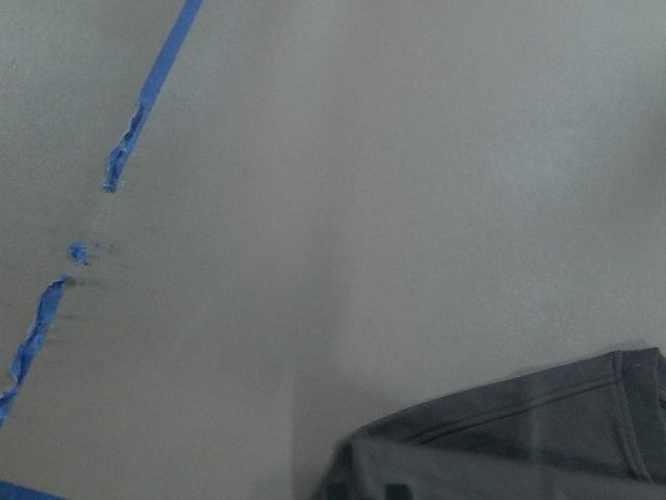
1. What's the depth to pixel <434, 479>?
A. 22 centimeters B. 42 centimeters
A
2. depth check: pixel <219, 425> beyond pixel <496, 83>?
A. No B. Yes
A
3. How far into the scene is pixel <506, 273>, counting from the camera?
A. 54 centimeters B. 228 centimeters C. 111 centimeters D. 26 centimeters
D
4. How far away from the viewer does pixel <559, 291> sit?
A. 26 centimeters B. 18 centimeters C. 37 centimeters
A
